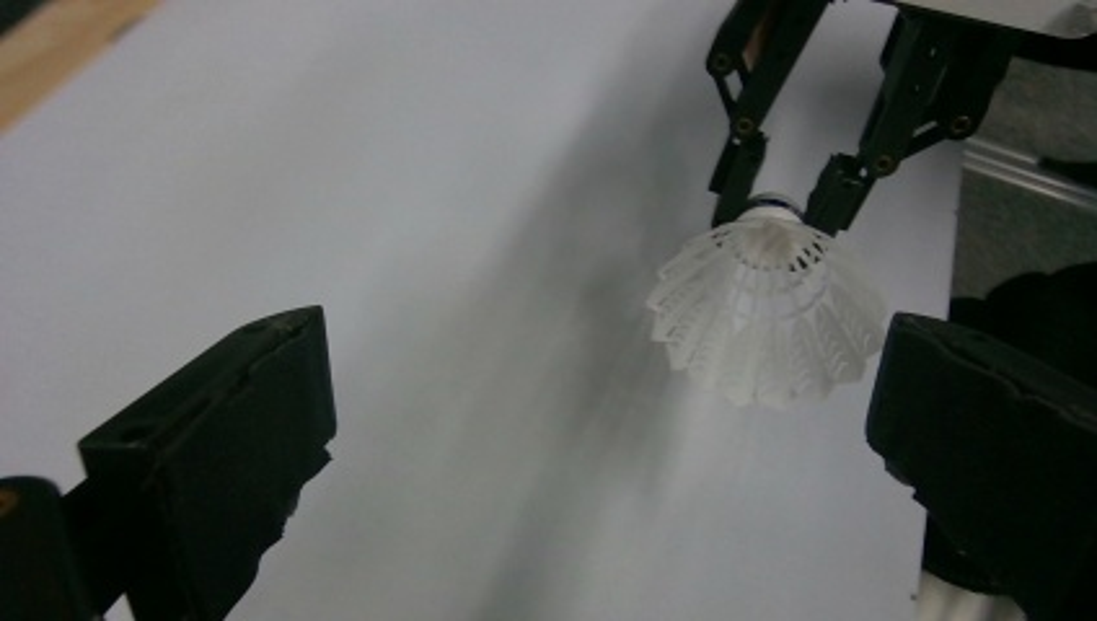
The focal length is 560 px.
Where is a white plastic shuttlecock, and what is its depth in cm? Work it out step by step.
Pixel: (767, 304)
Endpoints: (688, 369), (851, 256)
Size in the image = √((851 − 688)² + (369 − 256)²) = 198 px
Real size ≈ 6.7 cm
Depth = focal length × real size ÷ size in the image = 560 × 6.7 ÷ 198 = 18.9 cm
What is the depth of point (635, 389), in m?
0.252
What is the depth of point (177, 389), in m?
0.064
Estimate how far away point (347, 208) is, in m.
0.292
